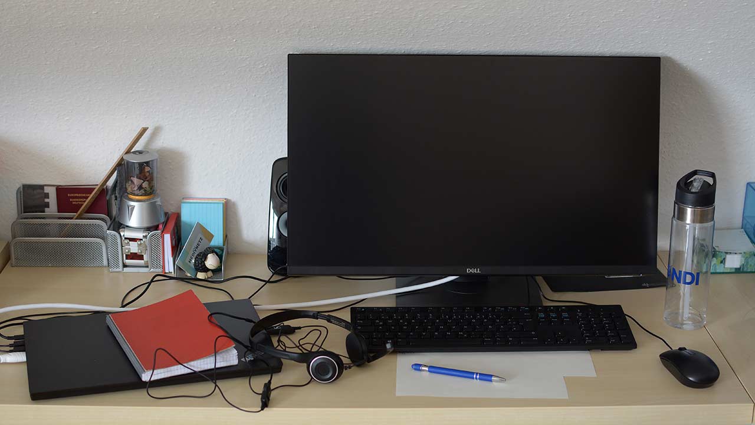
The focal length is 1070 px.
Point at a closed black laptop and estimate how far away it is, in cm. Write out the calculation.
Position in the image: (105, 358)
Opposite edges: (28, 360), (268, 338)
Size in the image = sqrt((268 - 28)^2 + (360 - 338)^2) = 241 px
True size ≈ 35.3 cm
Distance from the camera = focal length * true size / size in the image = 1070 * 35.3 / 241 = 156.7 cm
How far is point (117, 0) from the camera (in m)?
1.734
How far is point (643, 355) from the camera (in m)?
1.629
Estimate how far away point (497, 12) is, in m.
1.747
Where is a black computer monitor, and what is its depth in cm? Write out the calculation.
Position in the image: (472, 163)
Opposite edges: (291, 163), (656, 163)
Size in the image = 656 - 291 = 365 px
True size ≈ 58.8 cm
Distance from the camera = focal length * true size / size in the image = 1070 * 58.8 / 365 = 172.4 cm
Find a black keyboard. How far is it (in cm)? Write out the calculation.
Position in the image: (493, 328)
Opposite edges: (355, 328), (630, 330)
Size in the image = sqrt((630 - 355)^2 + (330 - 328)^2) = 275 px
True size ≈ 42.4 cm
Distance from the camera = focal length * true size / size in the image = 1070 * 42.4 / 275 = 165.0 cm
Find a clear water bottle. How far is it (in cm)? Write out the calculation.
Position in the image: (690, 251)
Opposite edges: (684, 328), (698, 169)
Size in the image = sqrt((698 - 684)^2 + (328 - 169)^2) = 160 px
True size ≈ 25.2 cm
Distance from the camera = focal length * true size / size in the image = 1070 * 25.2 / 160 = 168.5 cm
